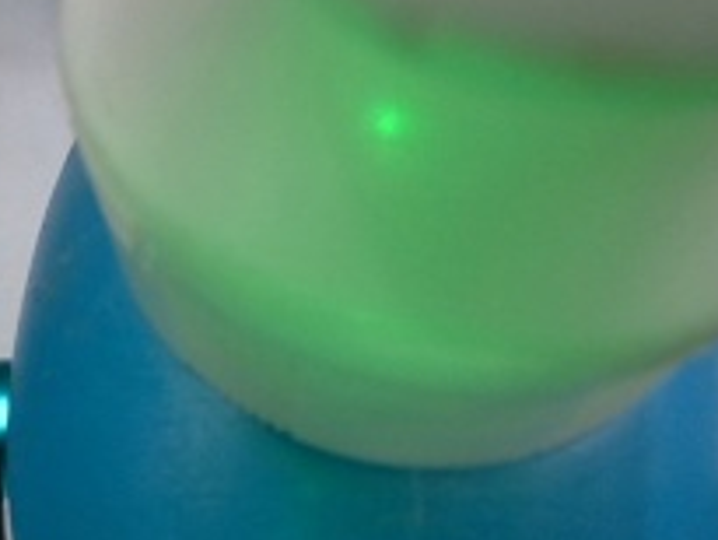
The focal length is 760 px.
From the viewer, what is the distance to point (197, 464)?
0.213ft

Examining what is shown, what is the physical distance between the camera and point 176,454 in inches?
2.58

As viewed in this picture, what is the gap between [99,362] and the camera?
0.07 m

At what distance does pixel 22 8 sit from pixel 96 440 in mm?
286

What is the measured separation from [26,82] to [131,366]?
247 mm

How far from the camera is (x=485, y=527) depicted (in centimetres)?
6.5

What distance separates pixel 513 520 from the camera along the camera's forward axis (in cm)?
6.6

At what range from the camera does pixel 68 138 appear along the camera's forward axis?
10.55 inches

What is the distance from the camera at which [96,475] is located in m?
0.07

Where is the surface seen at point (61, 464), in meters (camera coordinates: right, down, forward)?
(-0.028, 0.018, 0.068)

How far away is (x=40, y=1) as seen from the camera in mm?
301

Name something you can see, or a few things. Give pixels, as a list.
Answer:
- cap (478, 170)

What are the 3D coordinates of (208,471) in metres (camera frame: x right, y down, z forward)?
(-0.013, 0.017, 0.065)
